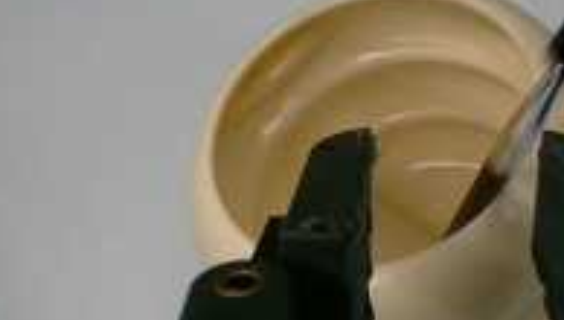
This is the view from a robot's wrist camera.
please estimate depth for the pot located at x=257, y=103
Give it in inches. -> I'd estimate 7.1 inches.
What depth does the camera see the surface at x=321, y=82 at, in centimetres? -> Estimated at 19.2 centimetres.
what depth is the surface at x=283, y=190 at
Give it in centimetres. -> Its depth is about 19.1 centimetres.
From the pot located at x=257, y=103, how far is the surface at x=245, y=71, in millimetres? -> Around 12 millimetres.
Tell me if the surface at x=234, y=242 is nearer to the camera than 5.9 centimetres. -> No.
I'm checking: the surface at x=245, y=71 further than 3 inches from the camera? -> Yes.
